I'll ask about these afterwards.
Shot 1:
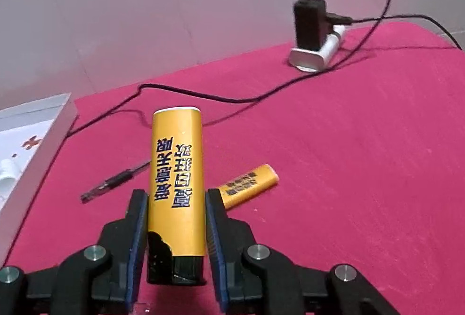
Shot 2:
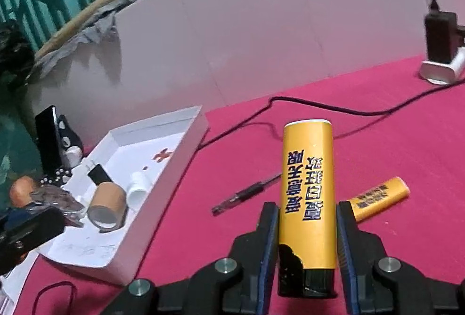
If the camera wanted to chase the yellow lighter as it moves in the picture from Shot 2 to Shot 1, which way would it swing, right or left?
Left.

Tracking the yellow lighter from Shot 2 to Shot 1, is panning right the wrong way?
Yes.

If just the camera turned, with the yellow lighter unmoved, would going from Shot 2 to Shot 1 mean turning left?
No.

